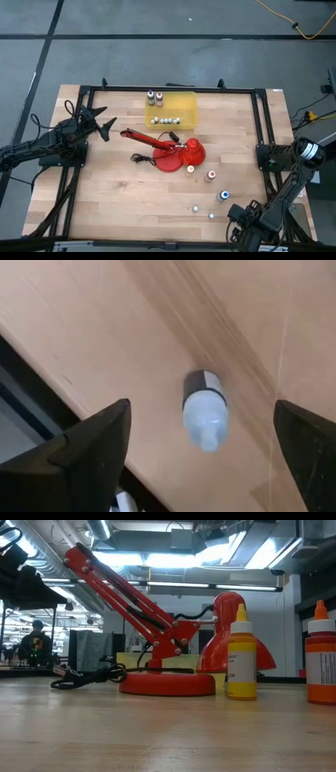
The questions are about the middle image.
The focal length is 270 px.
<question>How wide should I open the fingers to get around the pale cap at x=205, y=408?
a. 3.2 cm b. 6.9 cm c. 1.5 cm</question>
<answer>c</answer>
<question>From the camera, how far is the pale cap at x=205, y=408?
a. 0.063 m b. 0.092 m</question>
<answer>b</answer>
